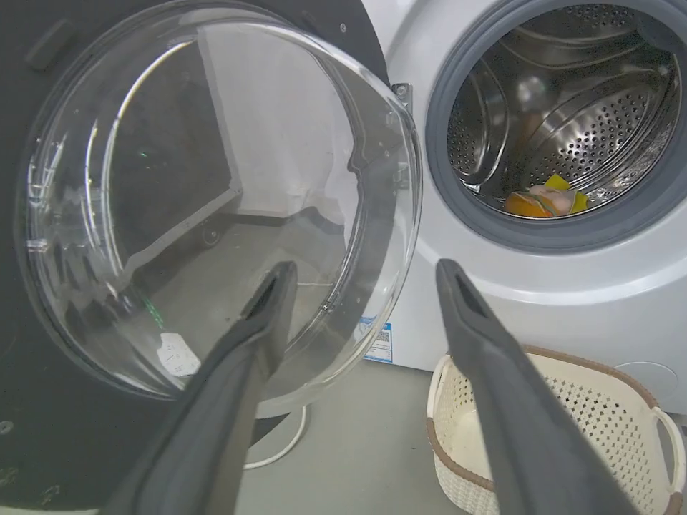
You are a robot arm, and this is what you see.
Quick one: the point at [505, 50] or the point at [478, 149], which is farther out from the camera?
the point at [478, 149]
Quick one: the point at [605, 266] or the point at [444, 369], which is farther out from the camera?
the point at [444, 369]
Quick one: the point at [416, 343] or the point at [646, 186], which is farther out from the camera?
the point at [416, 343]
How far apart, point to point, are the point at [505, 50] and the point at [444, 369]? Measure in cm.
63cm
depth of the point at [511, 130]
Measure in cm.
76cm
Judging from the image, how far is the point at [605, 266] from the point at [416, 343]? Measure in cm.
34cm
